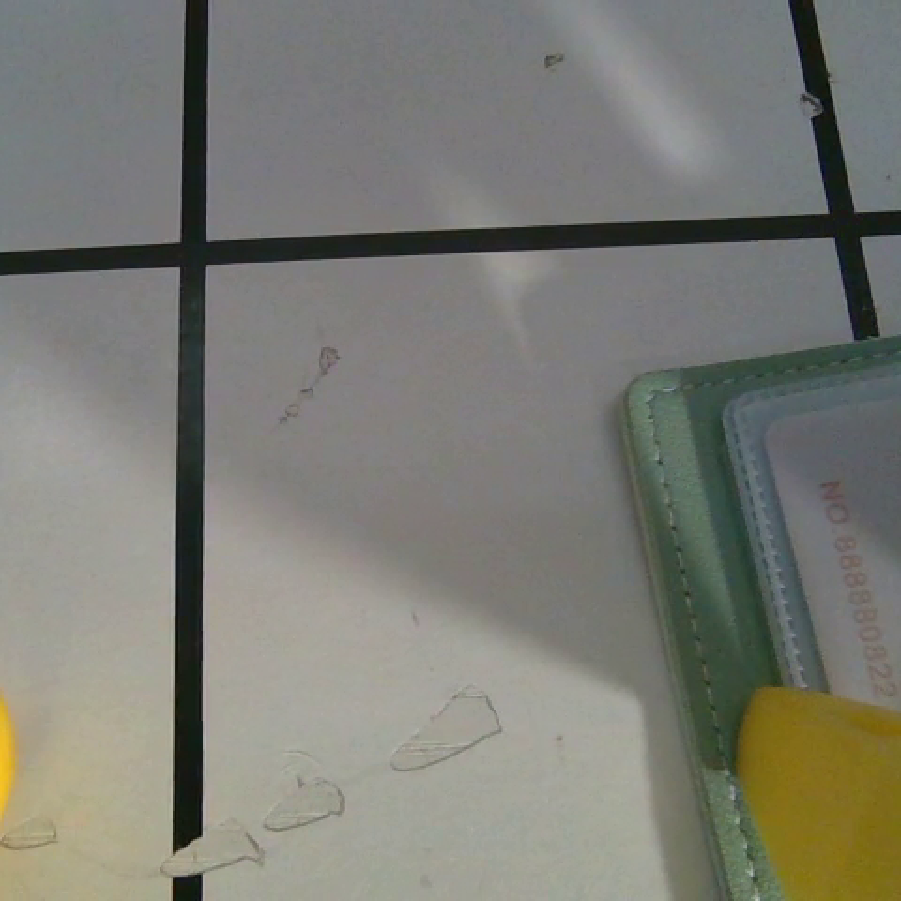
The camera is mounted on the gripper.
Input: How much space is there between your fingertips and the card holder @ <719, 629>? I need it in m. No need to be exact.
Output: 0.05 m.
